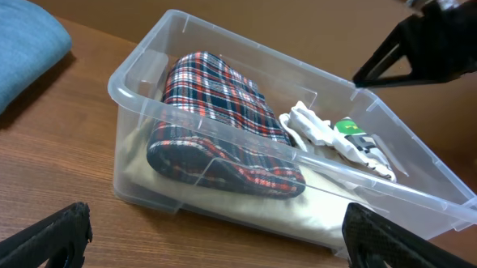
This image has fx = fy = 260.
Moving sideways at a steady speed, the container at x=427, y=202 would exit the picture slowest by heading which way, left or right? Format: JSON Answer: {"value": "left"}
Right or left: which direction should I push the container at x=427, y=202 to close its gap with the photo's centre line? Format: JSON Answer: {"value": "left"}
